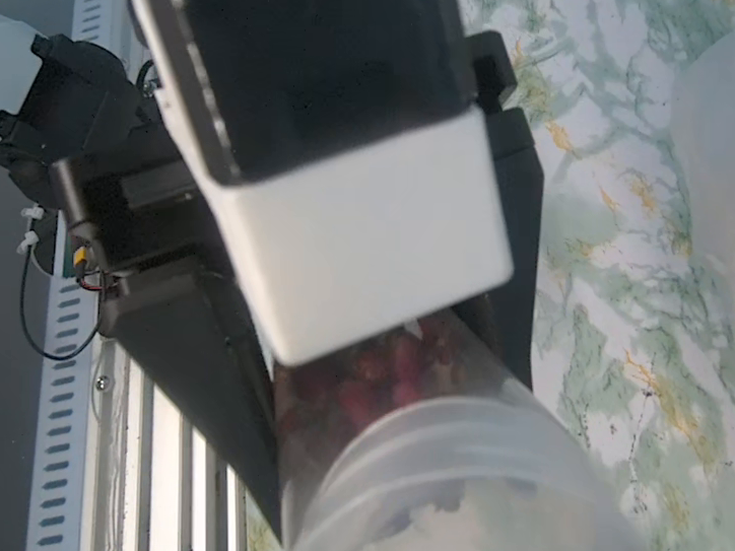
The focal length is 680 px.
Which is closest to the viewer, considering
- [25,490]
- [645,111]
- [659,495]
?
[659,495]

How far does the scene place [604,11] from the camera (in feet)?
1.537

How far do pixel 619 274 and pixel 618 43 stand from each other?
0.530 feet

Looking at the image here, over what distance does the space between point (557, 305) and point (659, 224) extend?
8.1 centimetres

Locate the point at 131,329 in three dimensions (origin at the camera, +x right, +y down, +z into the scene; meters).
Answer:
(-0.045, 0.009, 0.140)

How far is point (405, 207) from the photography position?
0.071m

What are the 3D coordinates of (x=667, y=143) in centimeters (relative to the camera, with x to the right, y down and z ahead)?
(20.1, -8.2, 42.7)

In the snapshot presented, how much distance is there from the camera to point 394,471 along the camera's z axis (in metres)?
0.093

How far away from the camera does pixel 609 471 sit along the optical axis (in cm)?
38.0

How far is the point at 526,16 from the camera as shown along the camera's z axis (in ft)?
1.593

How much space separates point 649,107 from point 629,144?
0.097ft

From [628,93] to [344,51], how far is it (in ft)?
1.421

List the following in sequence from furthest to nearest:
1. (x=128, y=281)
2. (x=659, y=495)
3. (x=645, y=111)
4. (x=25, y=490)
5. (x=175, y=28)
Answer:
(x=25, y=490) → (x=645, y=111) → (x=659, y=495) → (x=128, y=281) → (x=175, y=28)

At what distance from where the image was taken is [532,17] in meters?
0.484

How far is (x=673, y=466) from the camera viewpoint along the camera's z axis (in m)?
0.372

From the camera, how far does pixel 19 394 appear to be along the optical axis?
0.506 m

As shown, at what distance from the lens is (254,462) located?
0.505 ft

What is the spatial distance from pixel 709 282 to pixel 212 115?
39.7 cm

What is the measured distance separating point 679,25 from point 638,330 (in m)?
0.209

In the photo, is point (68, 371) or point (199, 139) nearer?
point (199, 139)

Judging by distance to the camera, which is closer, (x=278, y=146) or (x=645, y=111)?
(x=278, y=146)

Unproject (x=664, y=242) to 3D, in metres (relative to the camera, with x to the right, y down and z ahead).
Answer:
(0.189, -0.020, 0.409)
